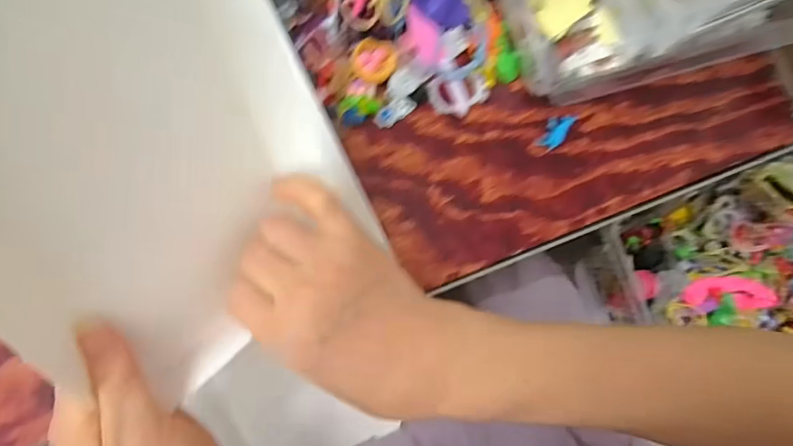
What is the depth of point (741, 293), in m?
0.561
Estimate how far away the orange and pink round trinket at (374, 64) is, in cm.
35.7
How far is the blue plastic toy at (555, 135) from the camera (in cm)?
36.7
